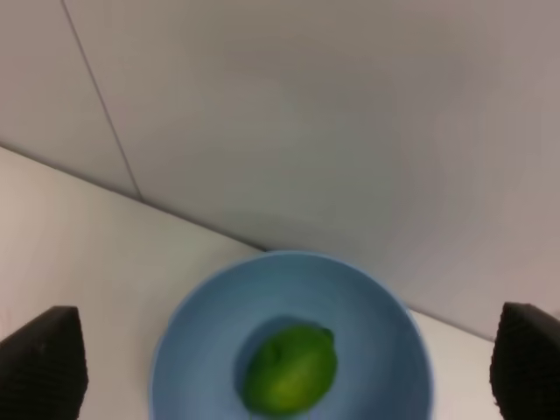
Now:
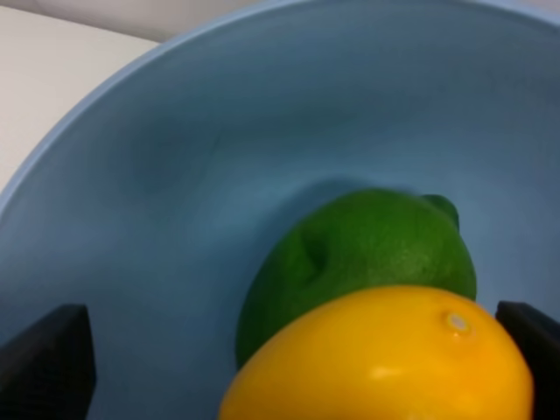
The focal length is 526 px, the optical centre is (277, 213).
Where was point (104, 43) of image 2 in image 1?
[195, 222]
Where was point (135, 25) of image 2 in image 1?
[215, 219]
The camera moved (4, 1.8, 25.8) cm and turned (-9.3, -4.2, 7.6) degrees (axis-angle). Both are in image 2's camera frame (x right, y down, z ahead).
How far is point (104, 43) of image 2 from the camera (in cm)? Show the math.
Same point in image 1: (195, 222)
Lens distortion: small
With the camera's turn undone = (195, 222) rotated by (9.3, 4.2, -7.6) degrees = (230, 145)
Disparity in x = 230 - 104 = 126 px
Pixels from centre = 230 - 277 = -47 px
Depth = (focal length × move right - pixels from centre × move ahead) / disparity = (526 × 4 - (-47) × 25.8) / 126 = (2104 - (-1212.6)) / 126 = 3316.6 / 126 = 26.3 cm
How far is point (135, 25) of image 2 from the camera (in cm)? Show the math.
Same point in image 1: (215, 219)
Lens distortion: small
With the camera's turn undone = (215, 219) rotated by (9.3, 4.2, -7.6) degrees = (249, 139)
Disparity in x = 249 - 135 = 114 px
Pixels from centre = 249 - 277 = -28 px
Depth = (focal length × move right - pixels from centre × move ahead) / disparity = (526 × 4 - (-28) × 25.8) / 114 = (2104 - (-722.4)) / 114 = 2826.4 / 114 = 24.8 cm
